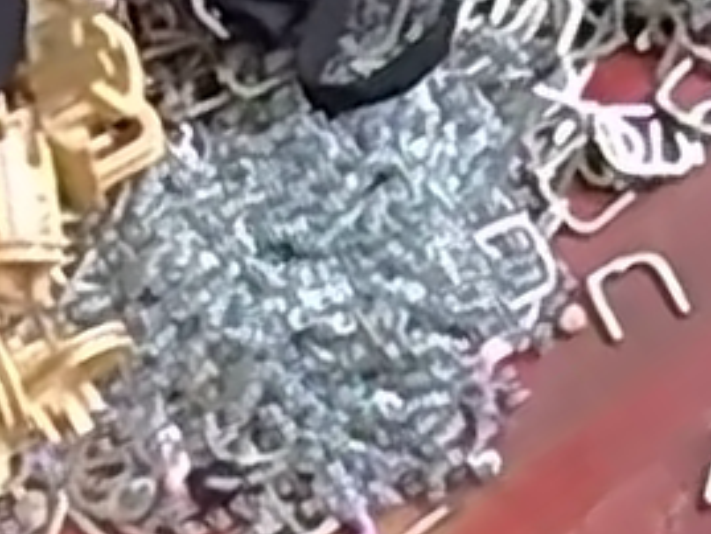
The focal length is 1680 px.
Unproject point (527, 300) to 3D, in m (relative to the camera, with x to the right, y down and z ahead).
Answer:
(0.036, 0.007, 0.359)

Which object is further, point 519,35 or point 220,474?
point 519,35

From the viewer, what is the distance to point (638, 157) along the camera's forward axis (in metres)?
0.373

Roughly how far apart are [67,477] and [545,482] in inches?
3.87

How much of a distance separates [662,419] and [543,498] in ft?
0.103

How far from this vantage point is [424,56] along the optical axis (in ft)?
1.191

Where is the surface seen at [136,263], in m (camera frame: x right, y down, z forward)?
(-0.045, -0.001, 0.343)

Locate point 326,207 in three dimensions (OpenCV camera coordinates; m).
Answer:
(-0.006, -0.012, 0.351)

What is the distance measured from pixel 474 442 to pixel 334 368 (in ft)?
0.109

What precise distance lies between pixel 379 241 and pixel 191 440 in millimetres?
57

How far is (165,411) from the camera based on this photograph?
34.2cm

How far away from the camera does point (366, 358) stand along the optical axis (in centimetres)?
34.1

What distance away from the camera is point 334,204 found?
35.2cm

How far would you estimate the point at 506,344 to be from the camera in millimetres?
351

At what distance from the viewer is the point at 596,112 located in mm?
375

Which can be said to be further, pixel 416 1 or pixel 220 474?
pixel 416 1

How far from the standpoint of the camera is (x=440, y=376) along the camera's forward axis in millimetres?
344

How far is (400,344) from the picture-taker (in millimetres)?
343

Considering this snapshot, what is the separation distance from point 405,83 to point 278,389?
0.072 meters

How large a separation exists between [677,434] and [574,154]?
0.065 meters
